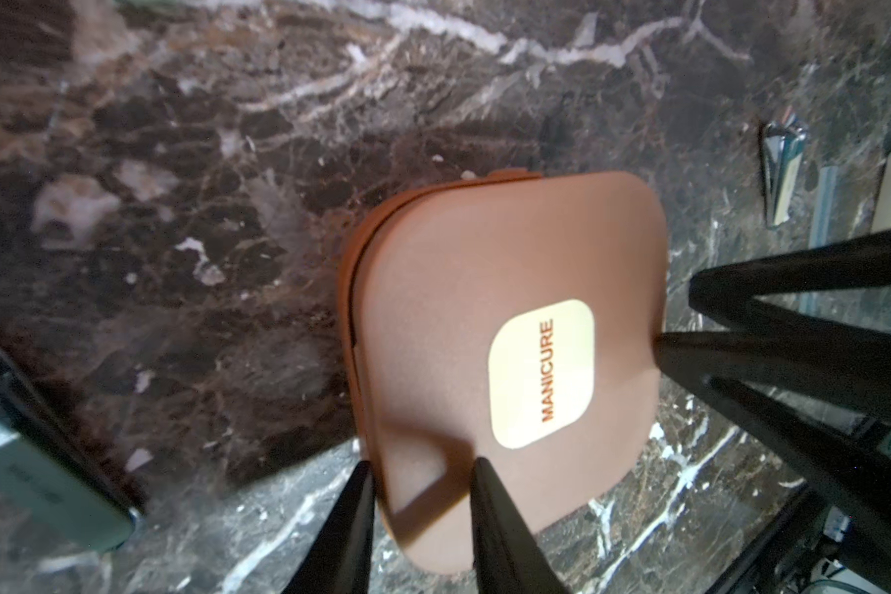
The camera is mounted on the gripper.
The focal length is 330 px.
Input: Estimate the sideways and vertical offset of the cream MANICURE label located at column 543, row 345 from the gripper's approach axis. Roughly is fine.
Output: right 4cm and up 3cm
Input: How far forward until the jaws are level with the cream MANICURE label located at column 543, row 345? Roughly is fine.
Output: 2cm
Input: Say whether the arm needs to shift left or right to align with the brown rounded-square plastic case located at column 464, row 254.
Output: right
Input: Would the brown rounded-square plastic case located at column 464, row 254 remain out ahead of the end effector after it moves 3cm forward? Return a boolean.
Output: false
